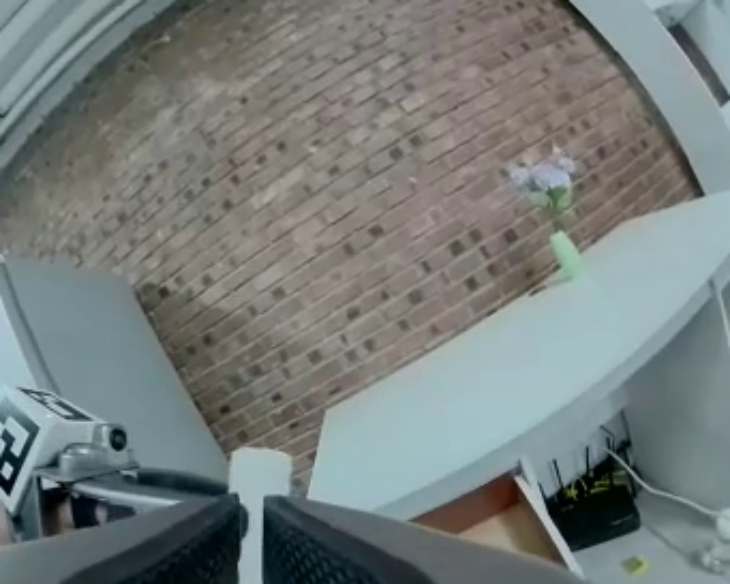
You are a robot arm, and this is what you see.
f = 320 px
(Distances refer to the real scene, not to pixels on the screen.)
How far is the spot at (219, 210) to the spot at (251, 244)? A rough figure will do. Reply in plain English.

Going straight from the spot at (219, 210) to the spot at (251, 244) covers 184mm.

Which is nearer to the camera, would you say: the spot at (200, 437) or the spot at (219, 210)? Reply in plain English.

Depth-wise, of the spot at (200, 437) and the spot at (219, 210), the nearer is the spot at (200, 437).

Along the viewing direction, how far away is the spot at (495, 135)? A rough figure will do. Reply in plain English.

Relative to the camera, the spot at (495, 135) sits at a depth of 1199mm.

